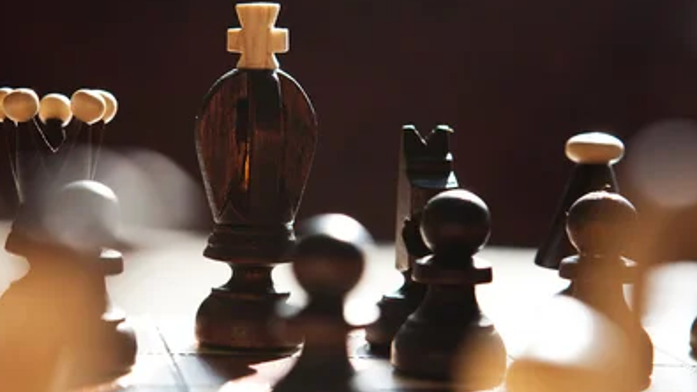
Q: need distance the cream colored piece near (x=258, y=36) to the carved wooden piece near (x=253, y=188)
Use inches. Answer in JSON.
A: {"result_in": 1.5}
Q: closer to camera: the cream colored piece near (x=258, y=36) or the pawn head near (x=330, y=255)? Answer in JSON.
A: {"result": "pawn head"}
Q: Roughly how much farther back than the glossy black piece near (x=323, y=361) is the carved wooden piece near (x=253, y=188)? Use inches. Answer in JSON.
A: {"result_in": 3.3}
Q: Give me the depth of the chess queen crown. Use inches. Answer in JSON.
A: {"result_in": 17.4}
